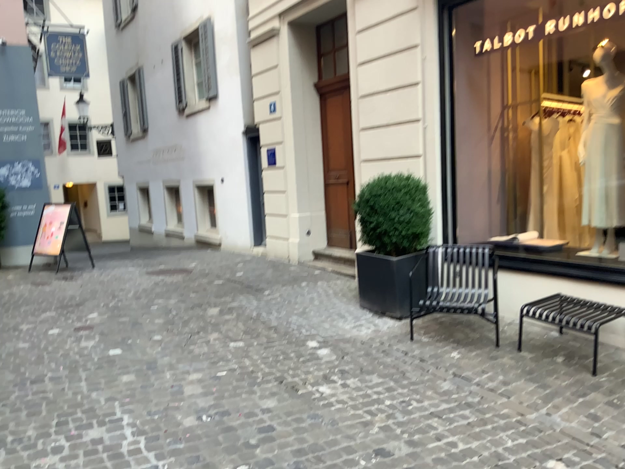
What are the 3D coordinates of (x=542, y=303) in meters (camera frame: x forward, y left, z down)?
(4.49, -2.03, 0.59)

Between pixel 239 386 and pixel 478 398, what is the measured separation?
5.49ft

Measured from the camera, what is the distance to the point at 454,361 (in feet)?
13.9

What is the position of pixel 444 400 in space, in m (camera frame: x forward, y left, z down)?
(3.52, -0.93, 1.13)

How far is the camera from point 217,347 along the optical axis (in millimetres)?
4605

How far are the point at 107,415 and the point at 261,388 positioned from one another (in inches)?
40.6

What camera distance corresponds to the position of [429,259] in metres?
4.91

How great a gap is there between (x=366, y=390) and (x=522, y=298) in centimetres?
213

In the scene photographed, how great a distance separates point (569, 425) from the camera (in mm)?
3182

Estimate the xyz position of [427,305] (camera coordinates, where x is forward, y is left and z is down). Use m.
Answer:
(4.93, -1.14, 0.67)

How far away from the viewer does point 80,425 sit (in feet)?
9.99

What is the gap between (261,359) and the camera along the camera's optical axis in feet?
14.1

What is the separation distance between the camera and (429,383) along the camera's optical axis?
12.5 feet

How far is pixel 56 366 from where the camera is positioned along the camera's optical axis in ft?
13.3

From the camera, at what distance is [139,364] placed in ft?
13.5
